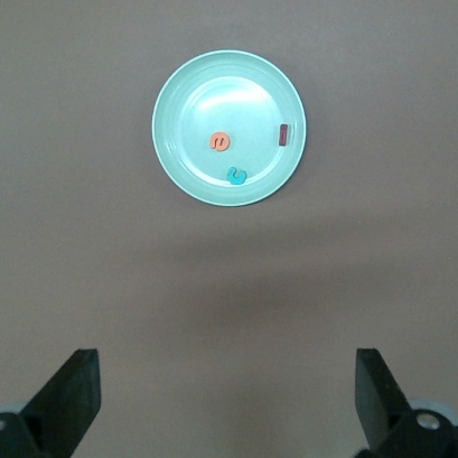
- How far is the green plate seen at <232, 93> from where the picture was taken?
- 56.6 cm
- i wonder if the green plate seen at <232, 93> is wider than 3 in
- yes
